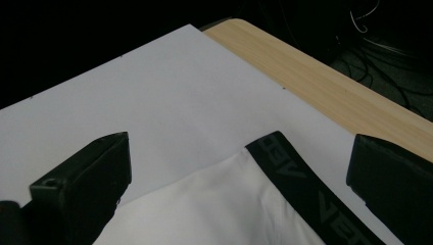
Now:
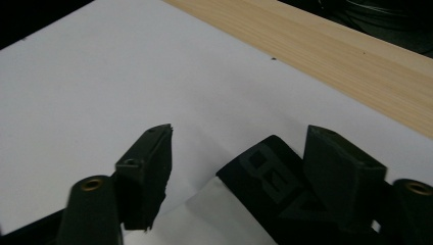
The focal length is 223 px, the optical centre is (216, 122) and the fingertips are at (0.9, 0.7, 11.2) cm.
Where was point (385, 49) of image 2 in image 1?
[361, 90]
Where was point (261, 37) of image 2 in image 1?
[278, 72]
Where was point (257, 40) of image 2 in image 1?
[275, 73]
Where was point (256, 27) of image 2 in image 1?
[275, 64]
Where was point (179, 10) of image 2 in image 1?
[223, 47]
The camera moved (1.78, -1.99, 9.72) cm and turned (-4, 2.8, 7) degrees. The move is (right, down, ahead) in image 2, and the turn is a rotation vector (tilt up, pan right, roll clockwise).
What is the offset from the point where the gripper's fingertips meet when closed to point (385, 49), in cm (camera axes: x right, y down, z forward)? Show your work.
Match in image 1: (361, 90)
Lens distortion: small
Corrected for the turn = (361, 90) rotated by (4, -2.8, -7) degrees = (342, 59)
Parallax in x = 342 - 385 = -43 px
Pixels from centre = 342 - 216 = 126 px
Depth = (focal length × move right - pixels from centre × move ahead) / parallax = (223 × 1.78 - 126 × 9.72) / (-43) = (396.94 - 1224.72) / (-43) = -827.78 / (-43) = 19.3 cm
Right of the camera ≈ 14.9 cm
Down from the camera ≈ -6.4 cm
Offset = (right, down, depth) - fingertips = (14.9, -6.4, 19.3) - (0.9, 0.7, 11.2) = (14.0, -7.1, 8.1) cm
Is that point where the fingertips would close? no
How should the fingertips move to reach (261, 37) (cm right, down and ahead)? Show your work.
Match in image 1: (278, 72)
Lens distortion: small
Corrected for the turn = (278, 72) rotated by (4, -2.8, -7) degrees = (260, 49)
Parallax in y = 49 - 37 = 12 px
Pixels from centre = 49 - 122 = -73 px
Depth = (focal length × move down - pixels from centre × move ahead) / parallax = (223 × (-1.99) - (-73) × 9.72) / 12 = (-443.77 - (-709.56)) / 12 = 265.79 / 12 = 22.1 cm
Right of the camera = (x - centre x) × depth / focal length = (261 - 216) × 22.1 / 223 = 4.5 cm
Down from the camera = (y - centre y) × depth / focal length = (37 - 122) × 22.1 / 223 = -8.4 cm
Offset = (right, down, depth) - fingertips = (4.5, -8.4, 22.1) - (0.9, 0.7, 11.2) = (3.6, -9.1, 10.9) cm
Is that point where the fingertips would close? no
